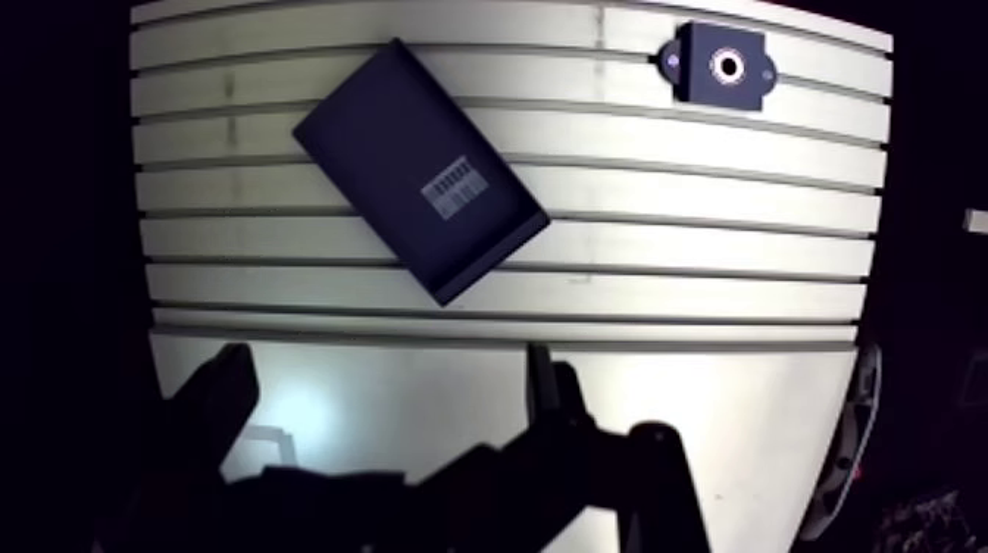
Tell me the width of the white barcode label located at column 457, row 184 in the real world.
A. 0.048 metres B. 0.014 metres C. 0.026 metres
A.
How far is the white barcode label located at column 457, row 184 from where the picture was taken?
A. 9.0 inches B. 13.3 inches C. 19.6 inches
C.
